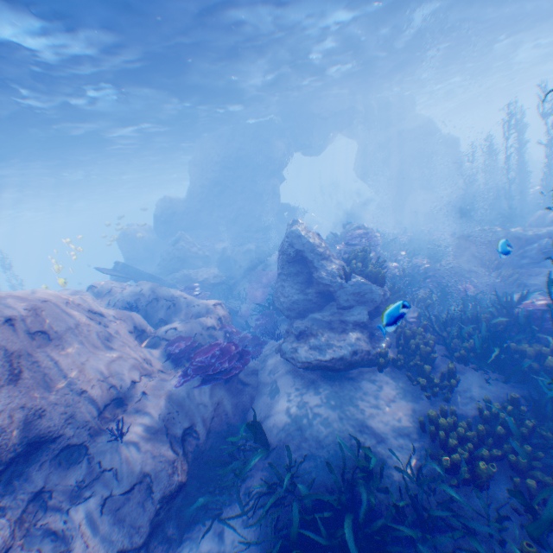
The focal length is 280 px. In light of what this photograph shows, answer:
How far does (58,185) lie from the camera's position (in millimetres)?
29578

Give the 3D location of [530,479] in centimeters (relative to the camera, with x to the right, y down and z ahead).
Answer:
(421, 336, 457)

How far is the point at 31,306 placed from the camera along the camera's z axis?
21.5 feet

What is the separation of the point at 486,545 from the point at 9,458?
812 centimetres

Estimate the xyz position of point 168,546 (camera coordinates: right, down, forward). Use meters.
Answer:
(-2.29, 5.71, 5.85)

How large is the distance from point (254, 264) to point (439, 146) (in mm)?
21199

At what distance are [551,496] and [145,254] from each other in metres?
29.7

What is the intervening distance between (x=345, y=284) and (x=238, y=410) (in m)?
5.13

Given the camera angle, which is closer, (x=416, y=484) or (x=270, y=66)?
(x=416, y=484)

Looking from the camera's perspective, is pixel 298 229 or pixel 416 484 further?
pixel 298 229

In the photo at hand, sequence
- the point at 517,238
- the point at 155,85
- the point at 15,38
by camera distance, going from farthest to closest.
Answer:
1. the point at 155,85
2. the point at 517,238
3. the point at 15,38

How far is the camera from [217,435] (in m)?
7.24

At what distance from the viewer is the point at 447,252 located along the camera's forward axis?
1667cm

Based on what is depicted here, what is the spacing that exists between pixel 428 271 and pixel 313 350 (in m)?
10.6

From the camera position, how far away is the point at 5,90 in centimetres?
1160

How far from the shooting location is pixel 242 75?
1548 cm

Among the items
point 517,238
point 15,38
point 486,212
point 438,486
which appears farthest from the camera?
point 486,212

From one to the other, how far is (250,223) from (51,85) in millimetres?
16652

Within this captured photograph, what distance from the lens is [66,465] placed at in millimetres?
5664

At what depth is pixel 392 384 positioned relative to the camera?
23.5 feet

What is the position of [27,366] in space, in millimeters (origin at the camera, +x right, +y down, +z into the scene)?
(-5254, 1903, 5828)

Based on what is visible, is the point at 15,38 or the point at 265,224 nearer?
the point at 15,38

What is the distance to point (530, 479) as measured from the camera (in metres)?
4.57
